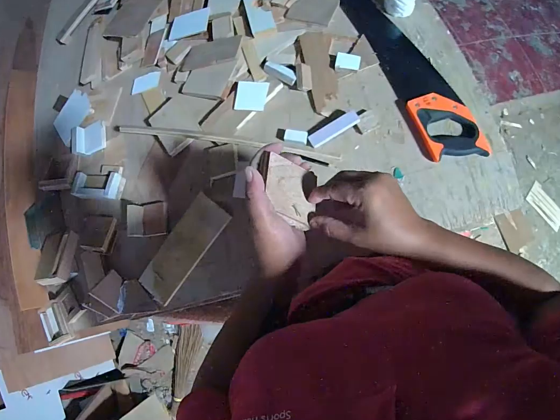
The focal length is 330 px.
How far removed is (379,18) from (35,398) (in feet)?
5.480

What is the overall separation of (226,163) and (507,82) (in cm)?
122.3

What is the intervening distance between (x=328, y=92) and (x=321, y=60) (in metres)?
0.074

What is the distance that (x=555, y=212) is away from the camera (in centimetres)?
106.4

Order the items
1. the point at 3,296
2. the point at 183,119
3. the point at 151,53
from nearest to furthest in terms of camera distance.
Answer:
the point at 183,119 < the point at 151,53 < the point at 3,296

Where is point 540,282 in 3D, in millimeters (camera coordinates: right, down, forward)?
(300, 72, 283)

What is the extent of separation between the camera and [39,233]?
2.369ft

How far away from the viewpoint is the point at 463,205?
0.529 metres

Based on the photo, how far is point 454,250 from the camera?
31.6cm

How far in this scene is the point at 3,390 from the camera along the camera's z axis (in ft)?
2.508

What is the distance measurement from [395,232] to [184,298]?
466 mm

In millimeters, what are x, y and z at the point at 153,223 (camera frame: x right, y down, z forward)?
(-258, 24, 639)

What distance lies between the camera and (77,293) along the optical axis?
2.228 feet

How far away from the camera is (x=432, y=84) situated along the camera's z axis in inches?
22.22

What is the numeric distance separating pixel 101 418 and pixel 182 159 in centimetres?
133.1

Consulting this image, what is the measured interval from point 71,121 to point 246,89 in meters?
0.488

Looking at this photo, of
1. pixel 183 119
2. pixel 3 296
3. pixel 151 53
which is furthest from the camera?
pixel 3 296

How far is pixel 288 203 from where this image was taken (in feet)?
1.177

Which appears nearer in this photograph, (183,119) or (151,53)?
(183,119)

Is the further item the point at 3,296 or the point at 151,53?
the point at 3,296

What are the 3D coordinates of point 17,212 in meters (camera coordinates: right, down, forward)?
(-1.097, -0.030, 1.059)

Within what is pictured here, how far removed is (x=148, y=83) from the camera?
2.292 feet
